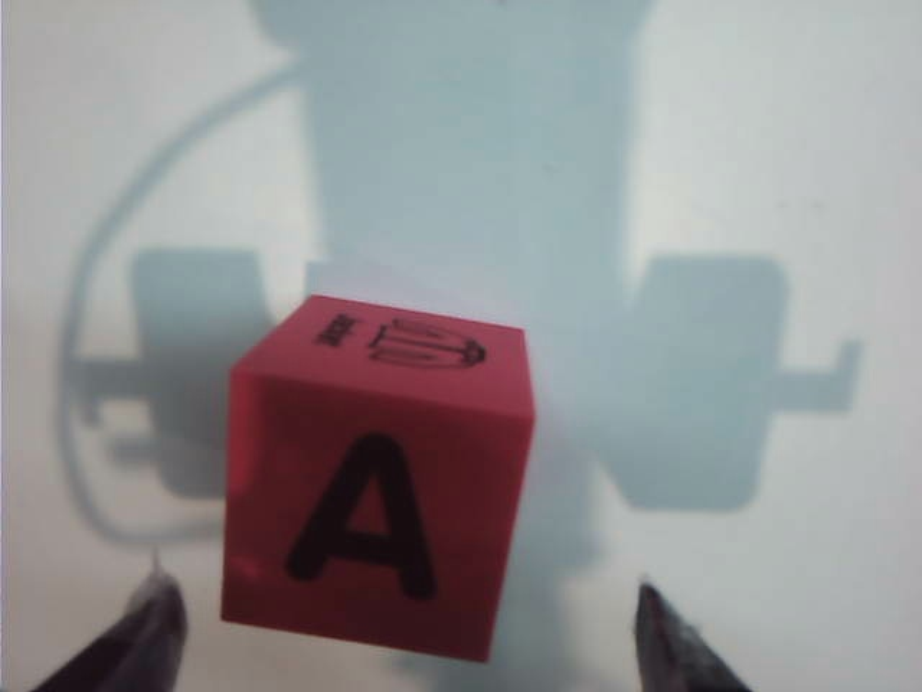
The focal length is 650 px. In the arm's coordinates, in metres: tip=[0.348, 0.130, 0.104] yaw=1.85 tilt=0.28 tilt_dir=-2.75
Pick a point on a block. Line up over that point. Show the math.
Block: pixel (379, 421)
Going straight down, the gripper lands at: (423, 527)
Offset right in the image ≈ -0.007 m
Offset up in the image ≈ 0.020 m
Image right, in the arm's axes = (cos(yaw), sin(yaw)) = (cos(1.85), sin(1.85)) = (-0.276, 0.961)
Image up, in the arm's axes = (-sin(yaw), cos(yaw)) = (-0.961, -0.276)
Move = offset right × image right + offset up × image up = -0.007 × (-0.276, 0.961) + 0.020 × (-0.961, -0.276) = (-0.017, -0.012) m
Target = tip + move = (0.348, 0.130) + (-0.017, -0.012) = (0.331, 0.118) m
Distance to move = √((-0.017)² + (-0.012)²) = 0.021 m
Lined up before the move (within 0.02 m)? 0.021 ≥ 0.02, so no
